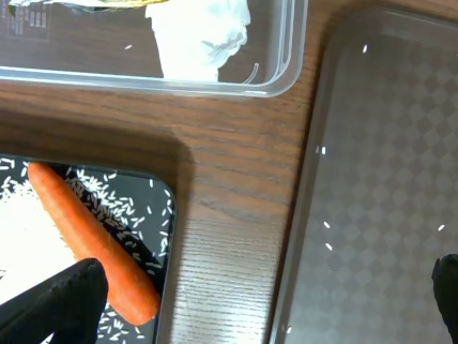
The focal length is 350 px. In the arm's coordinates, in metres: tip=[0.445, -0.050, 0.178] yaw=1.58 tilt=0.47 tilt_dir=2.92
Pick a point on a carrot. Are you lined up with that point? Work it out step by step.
Carrot: at (132, 297)
Going straight down, the gripper lands at: (242, 193)
Error right in the picture ~ -0.079 m
Error up in the picture ~ -0.071 m
Picture right, in the arm's axes = (cos(yaw), sin(yaw)) = (cos(1.58), sin(1.58)) = (-0.009, 1.000)
Picture up, in the arm's axes = (-sin(yaw), cos(yaw)) = (-1.000, -0.009)
Move = error right * picture right + error up * picture up = -0.079 * (-0.009, 1.000) + (-0.071) * (-1.000, -0.009) = (0.072, -0.078) m
Target = tip + move = (0.445, -0.050) + (0.072, -0.078) = (0.517, -0.128) m
Length of the move = sqrt(0.072**2 + (-0.078)**2) = 0.106 m
Lined up (within 0.02 m)? 0.106 >= 0.02, so no
